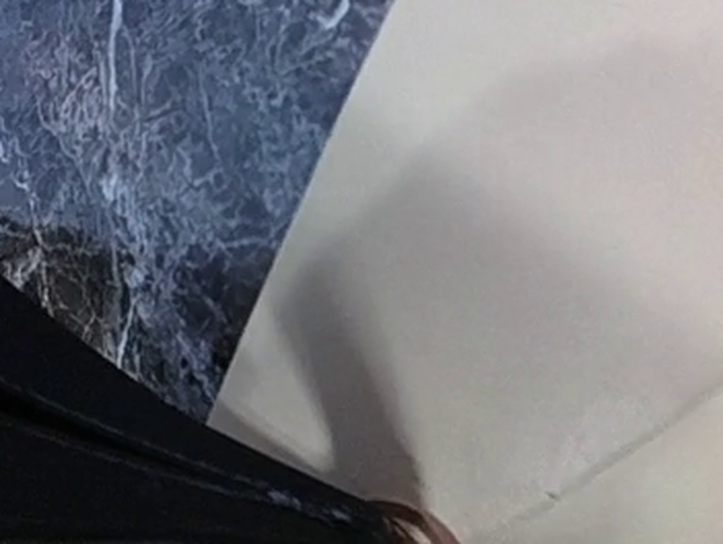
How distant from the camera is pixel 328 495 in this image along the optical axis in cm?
9.6

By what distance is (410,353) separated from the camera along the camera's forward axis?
0.327 ft

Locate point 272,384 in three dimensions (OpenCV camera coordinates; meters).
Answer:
(-0.015, 0.019, 0.119)

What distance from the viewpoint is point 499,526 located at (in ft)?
0.30

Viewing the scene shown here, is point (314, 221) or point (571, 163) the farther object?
point (314, 221)

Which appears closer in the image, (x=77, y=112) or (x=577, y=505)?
(x=577, y=505)

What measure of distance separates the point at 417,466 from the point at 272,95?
69 millimetres

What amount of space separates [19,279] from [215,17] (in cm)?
11.0

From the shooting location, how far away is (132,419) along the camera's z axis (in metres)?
0.08

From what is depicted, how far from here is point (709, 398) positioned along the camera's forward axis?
0.07 m

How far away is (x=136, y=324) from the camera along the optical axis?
0.15m

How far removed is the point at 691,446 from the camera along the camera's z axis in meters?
0.07

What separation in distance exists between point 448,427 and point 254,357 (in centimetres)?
4.2

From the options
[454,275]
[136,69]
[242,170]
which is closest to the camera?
[454,275]

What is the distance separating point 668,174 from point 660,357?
0.071ft

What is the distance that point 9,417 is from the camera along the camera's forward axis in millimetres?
74

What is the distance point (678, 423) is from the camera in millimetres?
75

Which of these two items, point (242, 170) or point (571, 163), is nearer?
point (571, 163)

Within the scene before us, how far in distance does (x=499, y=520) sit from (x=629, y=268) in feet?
0.12

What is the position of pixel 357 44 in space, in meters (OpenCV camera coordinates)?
(-0.001, -0.037, 0.110)

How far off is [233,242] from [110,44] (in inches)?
3.01

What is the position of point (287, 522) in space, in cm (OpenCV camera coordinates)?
(-1.0, 3.3, 8.8)

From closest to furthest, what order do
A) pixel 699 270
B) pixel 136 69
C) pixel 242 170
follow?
1. pixel 699 270
2. pixel 242 170
3. pixel 136 69
